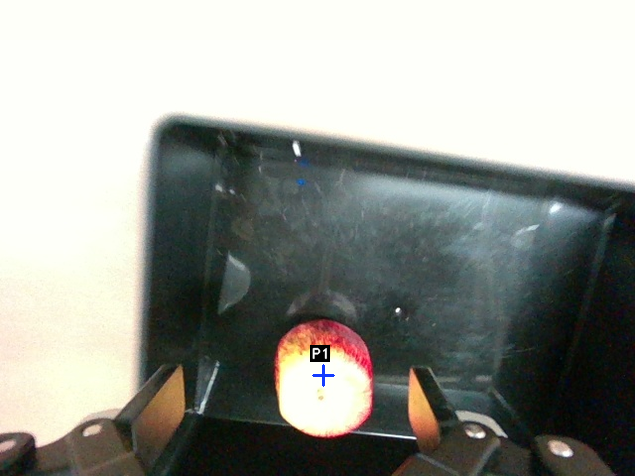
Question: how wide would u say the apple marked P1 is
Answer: Roughly 64 mm.

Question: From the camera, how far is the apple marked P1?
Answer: Roughly 240 mm.

